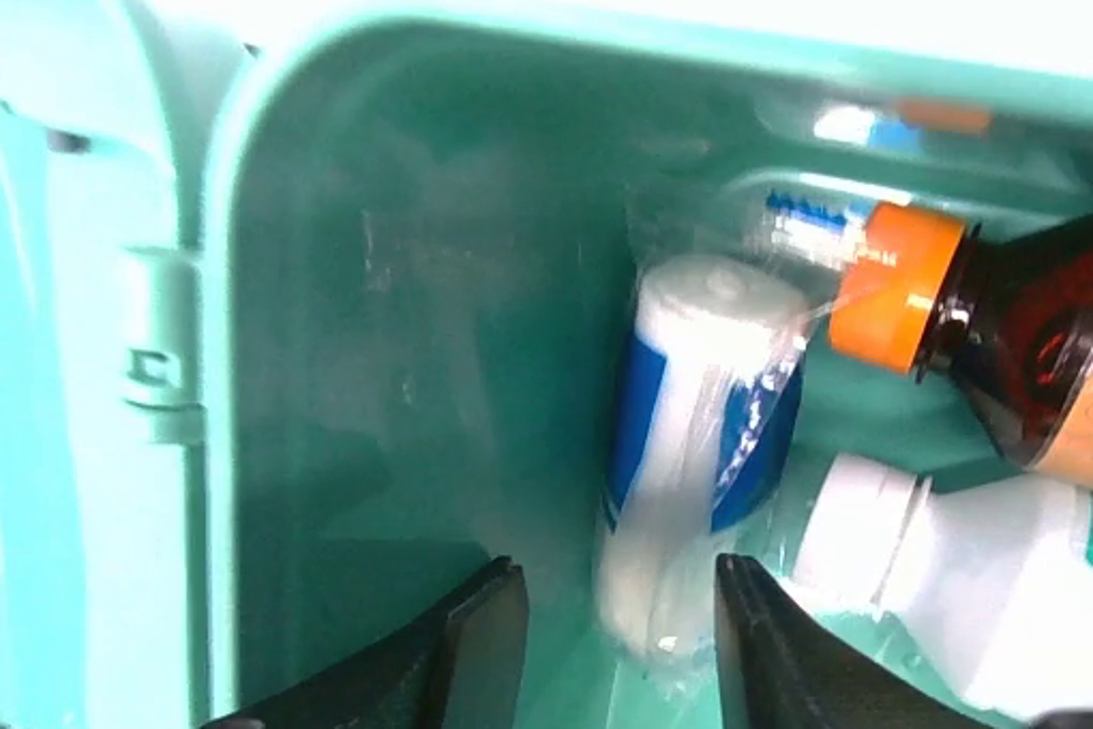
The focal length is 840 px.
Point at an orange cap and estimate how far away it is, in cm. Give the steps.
Position in the image: (892, 284)
Opposite edges: (863, 358), (921, 210)
Apparent span = √((921 - 863)² + (358 - 210)²) = 159 px
True span ≈ 2.6 cm
Distance from the camera = focal length · true span / apparent span = 840 · 2.6 / 159 = 13.7 cm
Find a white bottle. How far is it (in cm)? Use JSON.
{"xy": [1044, 594], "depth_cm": 13.7}
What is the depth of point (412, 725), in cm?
8.3
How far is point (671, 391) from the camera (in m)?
0.147
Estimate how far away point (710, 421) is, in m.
0.147
